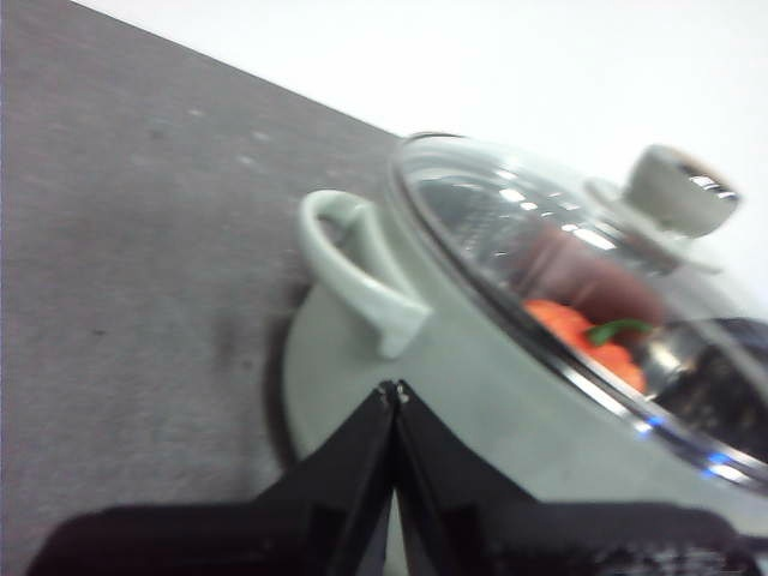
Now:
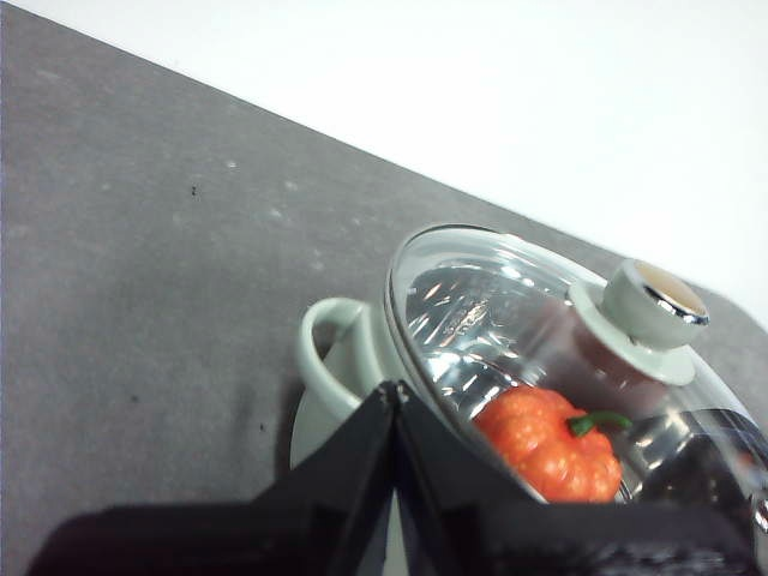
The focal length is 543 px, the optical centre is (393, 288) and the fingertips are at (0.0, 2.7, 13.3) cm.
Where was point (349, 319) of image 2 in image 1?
[352, 215]
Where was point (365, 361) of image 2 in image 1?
[376, 255]
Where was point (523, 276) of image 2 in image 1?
[524, 198]
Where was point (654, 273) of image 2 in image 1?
[680, 157]
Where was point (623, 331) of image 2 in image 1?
[652, 218]
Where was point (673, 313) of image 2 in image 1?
[707, 190]
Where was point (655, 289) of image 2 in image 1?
[687, 167]
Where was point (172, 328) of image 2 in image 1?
[140, 264]
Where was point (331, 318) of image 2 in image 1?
[333, 211]
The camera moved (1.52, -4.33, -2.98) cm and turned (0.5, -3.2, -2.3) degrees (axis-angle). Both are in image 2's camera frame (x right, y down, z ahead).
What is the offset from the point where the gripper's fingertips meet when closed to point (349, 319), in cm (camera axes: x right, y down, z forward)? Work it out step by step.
Match in image 1: (352, 215)
Lens distortion: small
Without the rotation = (352, 215) rotated by (-0.5, 3.2, 2.3) degrees = (385, 219)
Parallax in y = 219 - 319 = -100 px
Pixels from centre = 219 - 288 = -69 px
Depth = (focal length * move down - pixels from centre * move ahead) / parallax = (543 * (-4.33) - (-69) * (-2.98)) / (-100) = (-2351.19 - 205.62) / (-100) = -2556.81 / (-100) = 25.6 cm
Right of the camera = (x - centre x) * depth / focal length = (349 - 393) * 25.6 / 543 = -2.1 cm
Down from the camera = (y - centre y) * depth / focal length = (319 - 288) * 25.6 / 543 = 1.5 cm
Offset = (right, down, depth) - fingertips = (-2.1, 1.5, 25.6) - (0.0, 2.7, 13.3) = (-2.1, -1.2, 12.3) cm
Would the fingertips close on that exact spot? no
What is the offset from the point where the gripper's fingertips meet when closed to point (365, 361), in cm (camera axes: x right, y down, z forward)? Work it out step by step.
Match in image 1: (376, 255)
Lens distortion: small
Without the rotation = (376, 255) rotated by (-0.5, 3.2, 2.3) degrees = (408, 260)
Parallax in y = 260 - 361 = -101 px
Pixels from centre = 260 - 288 = -28 px
Depth = (focal length * move down - pixels from centre * move ahead) / parallax = (543 * (-4.33) - (-28) * (-2.98)) / (-101) = (-2351.19 - 83.44) / (-101) = -2434.63 / (-101) = 24.1 cm
Right of the camera = (x - centre x) * depth / focal length = (365 - 393) * 24.1 / 543 = -1.2 cm
Down from the camera = (y - centre y) * depth / focal length = (361 - 288) * 24.1 / 543 = 3.2 cm
Offset = (right, down, depth) - fingertips = (-1.2, 3.2, 24.1) - (0.0, 2.7, 13.3) = (-1.2, 0.5, 10.8) cm
Would the fingertips close on that exact spot? no
